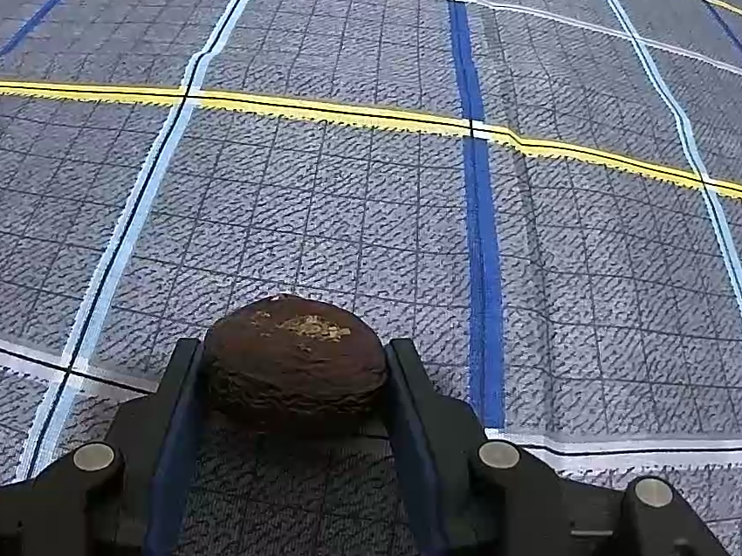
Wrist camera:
The wrinkled dark-brown fruit @ x=288, y=362 has a depth from the camera of 10.3 centimeters.
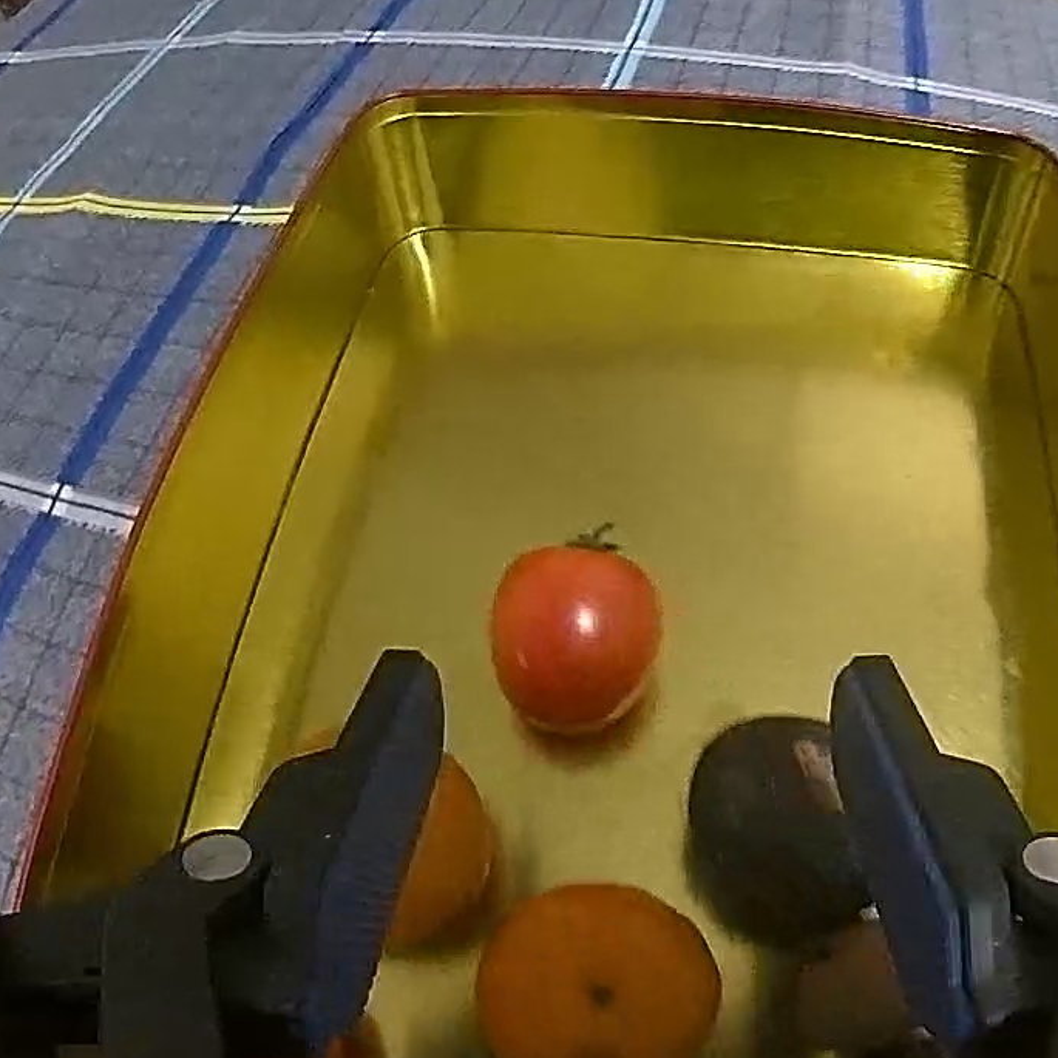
The red tomato @ x=570, y=610 has a depth from the camera of 16.1 centimeters.
